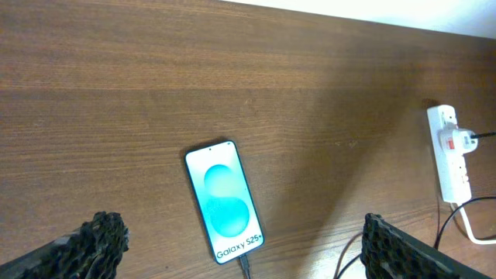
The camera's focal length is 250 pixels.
Input: Measured from the phone, is the white plug block at (443, 122) up or down in the camera frame?
A: up
B: down
Output: A
Input: The white plug block at (443, 122) is the target. Which way does the phone have to move in the image to reach it, right or left?
A: left
B: right
Output: B
Input: camera-relative depth of the white plug block at (443, 122) versus the phone: closer or farther?
A: farther
B: closer
Output: A
